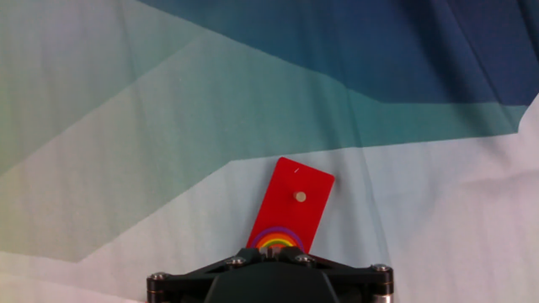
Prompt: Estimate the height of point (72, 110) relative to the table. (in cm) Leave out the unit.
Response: 0.0

